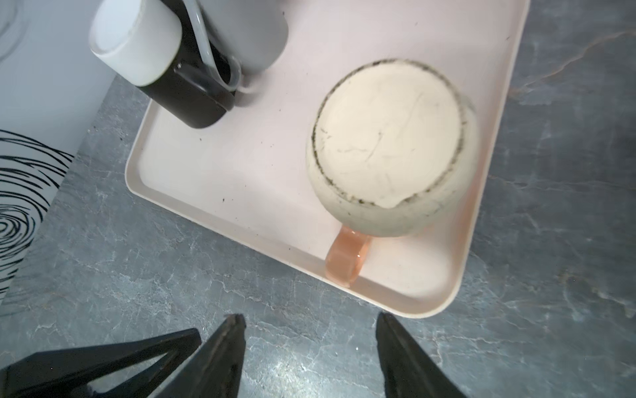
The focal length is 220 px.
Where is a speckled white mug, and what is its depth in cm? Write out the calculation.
Location: (394, 144)
Opposite edges: (327, 94), (425, 225)
Apparent span = sqrt((425 - 327)^2 + (225 - 94)^2) = 164 px
Real span: about 7.7 cm
Depth = focal length * real span / apparent span = 220 * 7.7 / 164 = 10.3 cm
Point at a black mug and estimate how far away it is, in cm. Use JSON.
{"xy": [142, 40], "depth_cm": 18.1}
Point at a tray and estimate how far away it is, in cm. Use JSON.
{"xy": [224, 174], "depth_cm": 24.9}
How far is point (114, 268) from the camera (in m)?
0.28
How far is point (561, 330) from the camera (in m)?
0.14
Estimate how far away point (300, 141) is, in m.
0.22
